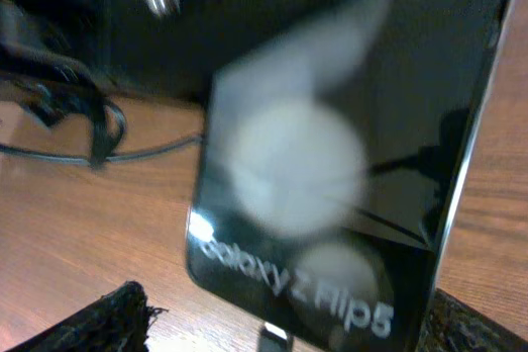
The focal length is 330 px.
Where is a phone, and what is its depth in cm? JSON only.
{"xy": [345, 105], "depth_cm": 7.4}
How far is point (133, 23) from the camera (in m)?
0.082
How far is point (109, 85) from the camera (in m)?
0.087
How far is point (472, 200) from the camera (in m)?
0.190
